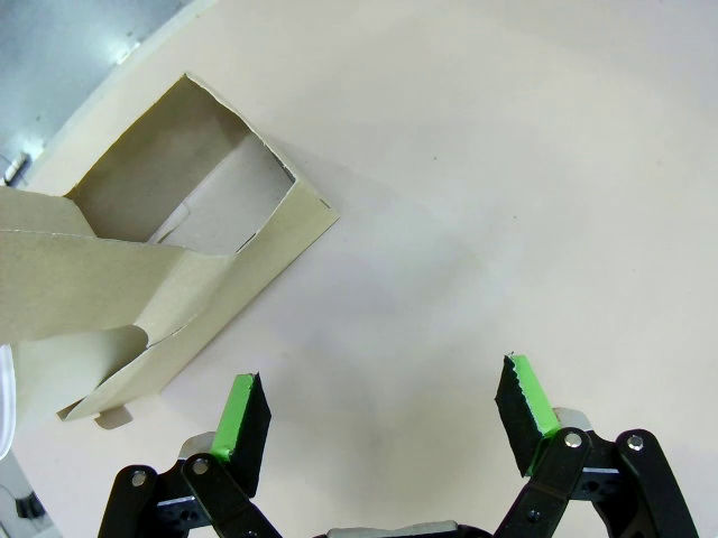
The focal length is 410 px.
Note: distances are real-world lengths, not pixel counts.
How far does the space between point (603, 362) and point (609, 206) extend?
97mm

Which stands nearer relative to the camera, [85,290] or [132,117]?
[85,290]

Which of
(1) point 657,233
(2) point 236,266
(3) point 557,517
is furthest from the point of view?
(1) point 657,233

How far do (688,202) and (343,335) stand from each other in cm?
25.1

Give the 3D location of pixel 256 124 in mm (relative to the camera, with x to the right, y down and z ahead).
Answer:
(-69, -101, 256)

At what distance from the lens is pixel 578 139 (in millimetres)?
224

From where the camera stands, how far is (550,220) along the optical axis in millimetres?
225

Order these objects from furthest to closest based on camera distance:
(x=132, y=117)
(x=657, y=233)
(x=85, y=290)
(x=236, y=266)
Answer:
(x=132, y=117) > (x=657, y=233) > (x=236, y=266) > (x=85, y=290)

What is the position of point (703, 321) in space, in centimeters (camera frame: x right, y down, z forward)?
(23.5, 3.1, 20.4)

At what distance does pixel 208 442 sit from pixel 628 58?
13.21 inches

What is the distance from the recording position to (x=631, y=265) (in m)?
0.216

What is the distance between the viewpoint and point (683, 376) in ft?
0.671

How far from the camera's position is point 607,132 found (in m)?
0.221

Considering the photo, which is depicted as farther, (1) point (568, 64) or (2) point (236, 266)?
(1) point (568, 64)

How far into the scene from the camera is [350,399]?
237 millimetres

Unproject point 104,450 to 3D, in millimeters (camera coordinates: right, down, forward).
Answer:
(-205, 142, 263)

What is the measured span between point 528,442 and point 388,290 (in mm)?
145

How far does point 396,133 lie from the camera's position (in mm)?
242

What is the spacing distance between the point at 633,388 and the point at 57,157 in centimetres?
48.6

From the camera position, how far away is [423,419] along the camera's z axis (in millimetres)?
230

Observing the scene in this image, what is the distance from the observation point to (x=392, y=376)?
0.769 feet

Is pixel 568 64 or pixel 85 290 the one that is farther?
pixel 568 64

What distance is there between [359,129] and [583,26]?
0.620 feet
